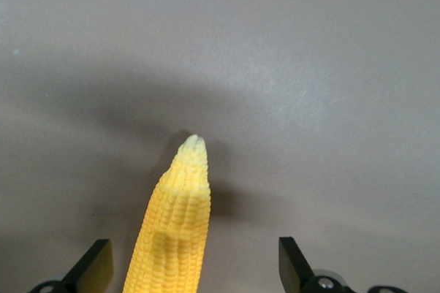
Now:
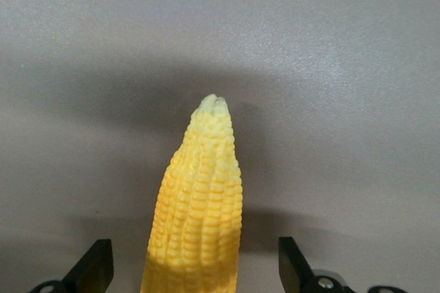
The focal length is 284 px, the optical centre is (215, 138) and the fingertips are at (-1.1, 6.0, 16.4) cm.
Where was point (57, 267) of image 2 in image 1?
[52, 258]
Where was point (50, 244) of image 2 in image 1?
[47, 237]
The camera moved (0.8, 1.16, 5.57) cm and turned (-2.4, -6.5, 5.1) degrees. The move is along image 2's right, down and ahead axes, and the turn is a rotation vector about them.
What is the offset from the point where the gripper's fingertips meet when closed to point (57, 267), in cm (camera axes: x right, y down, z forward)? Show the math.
Match in image 1: (52, 258)
Lens distortion: small
With the camera's turn undone = (52, 258) rotated by (2.4, 6.5, -5.1) degrees = (104, 250)
Disparity in x = 104 - 57 = 47 px
Pixels from centre = 104 - 215 = -111 px
Depth = (focal length * move right - pixels from centre * move ahead) / disparity = (284 * 0.8 - (-111) * 5.57) / 47 = (227.2 - (-618.27)) / 47 = 845.47 / 47 = 18.0 cm
Right of the camera: about -10.1 cm
Down from the camera: about 8.3 cm
Offset = (right, down, depth) - fingertips = (-10.1, 8.3, 18.0) - (-1.1, 6.0, 16.4) = (-9.0, 2.3, 1.6) cm
Between the fingers? no
